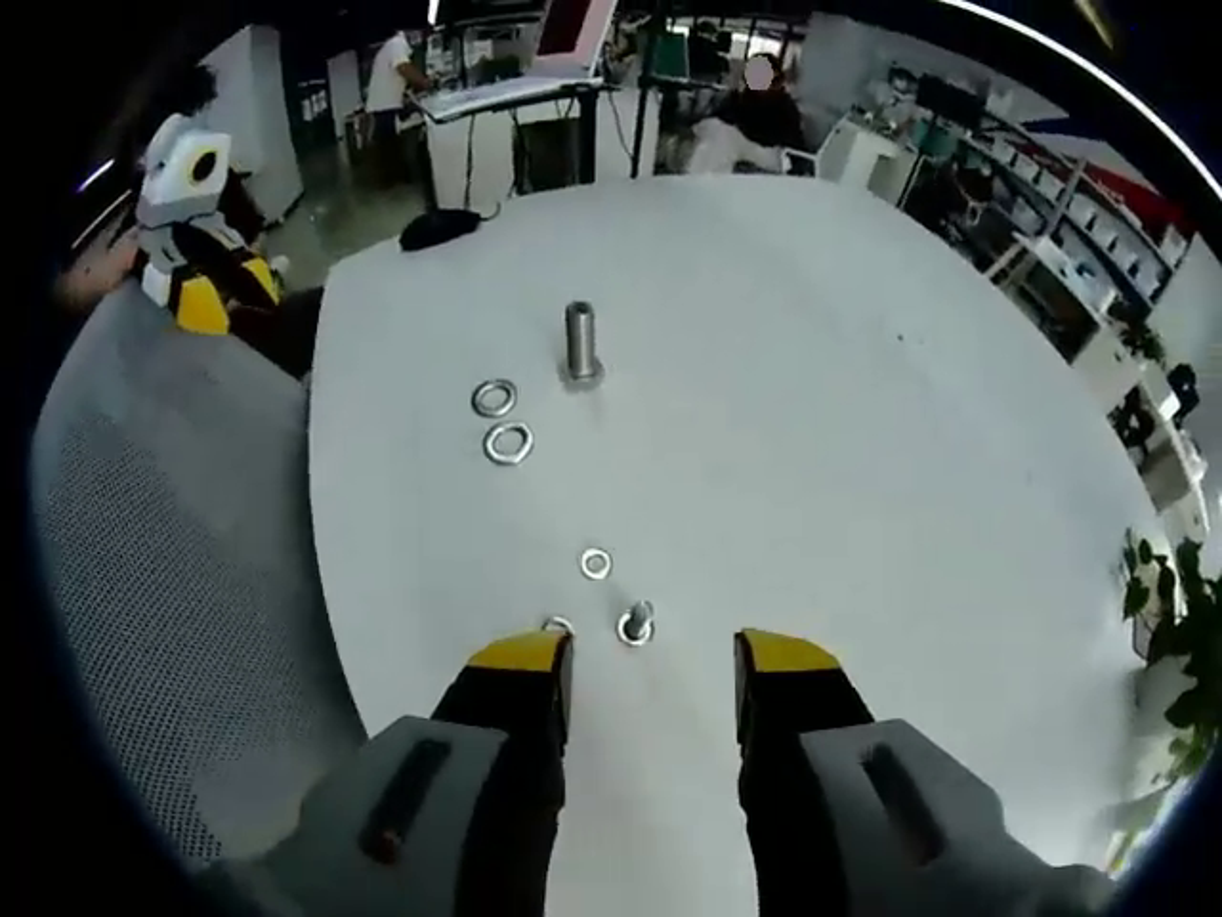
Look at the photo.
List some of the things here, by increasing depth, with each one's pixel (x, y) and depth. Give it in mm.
1. large metal bolt: [583, 367]; 291 mm
2. white desk: [671, 417]; 299 mm
3. white desk: [615, 111]; 1503 mm

